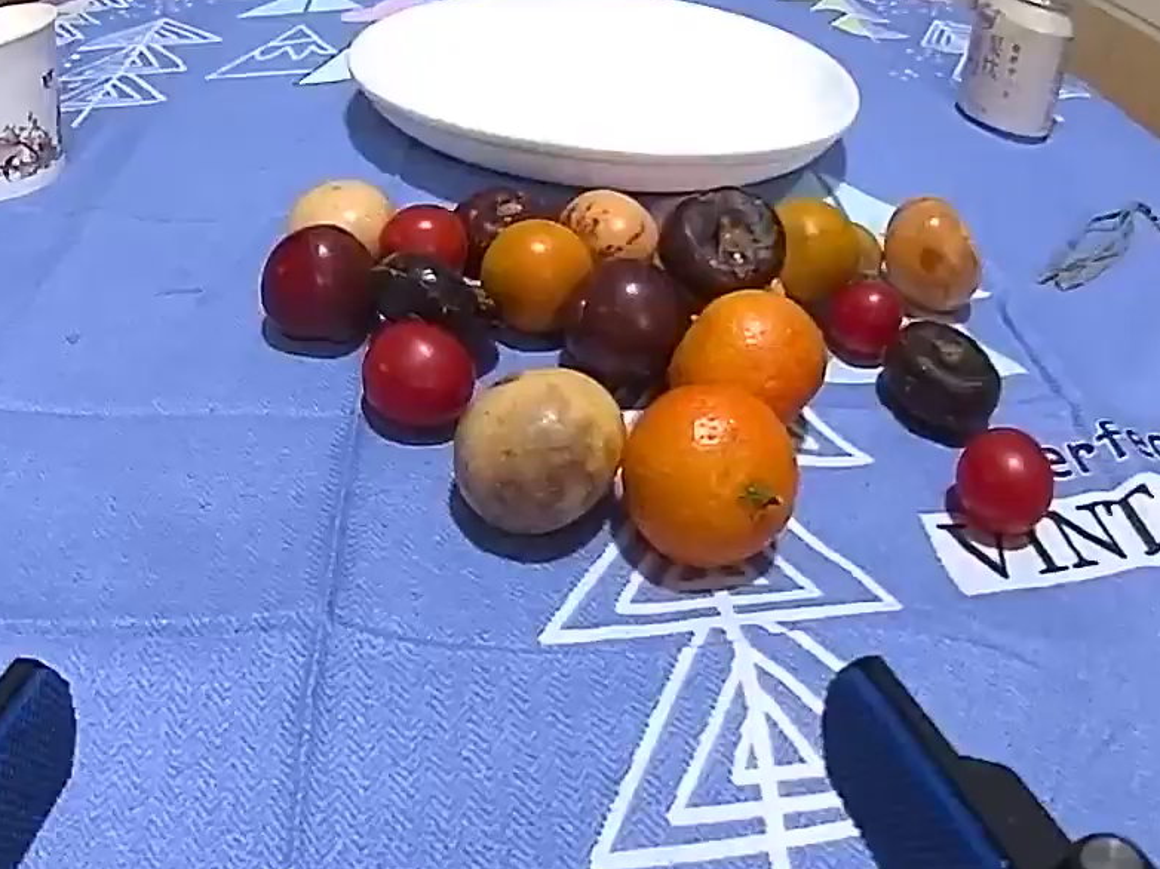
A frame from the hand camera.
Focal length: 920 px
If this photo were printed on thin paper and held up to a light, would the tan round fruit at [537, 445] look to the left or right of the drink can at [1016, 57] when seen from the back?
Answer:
right
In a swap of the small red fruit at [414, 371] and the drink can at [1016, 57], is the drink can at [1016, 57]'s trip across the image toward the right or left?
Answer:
left
